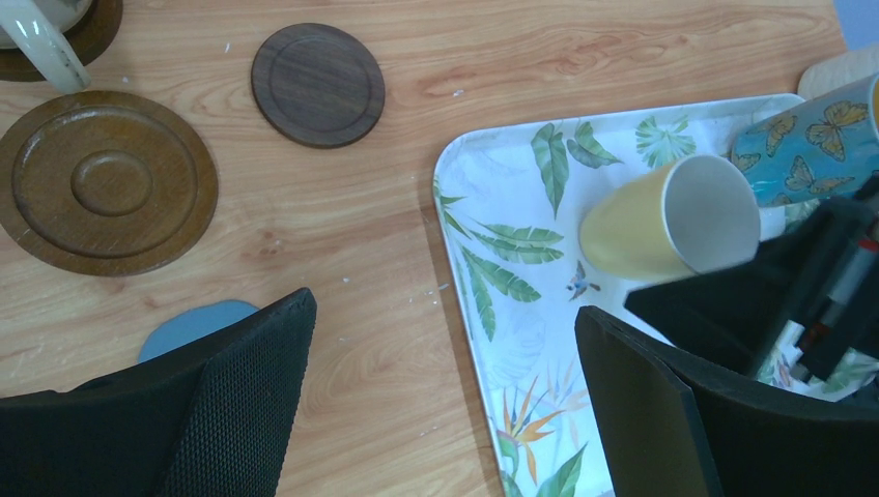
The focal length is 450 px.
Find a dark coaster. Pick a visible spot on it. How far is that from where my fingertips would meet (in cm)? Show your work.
Where the fingertips would meet: at (445, 308), depth: about 14.9 cm
Dark coaster: at (317, 85), depth: about 30.8 cm
Forward = object depth - fingertip depth = 30.8 - 14.9 = 15.9 cm
Right of the fingertips: about -8.9 cm
Down from the fingertips: about -13.4 cm
Distance = sqrt(forward^2 + right^2 + down^2) = sqrt(15.9^2 + (-8.9)^2 + (-13.4)^2) = 22.6 cm
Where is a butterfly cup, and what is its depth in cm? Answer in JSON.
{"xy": [809, 140], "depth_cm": 36.2}
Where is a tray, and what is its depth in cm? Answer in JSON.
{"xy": [482, 197], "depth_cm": 34.2}
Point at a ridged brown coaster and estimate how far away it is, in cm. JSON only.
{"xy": [104, 181], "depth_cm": 25.9}
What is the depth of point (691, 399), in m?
0.078
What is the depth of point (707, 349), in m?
0.232
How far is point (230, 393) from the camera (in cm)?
9.2
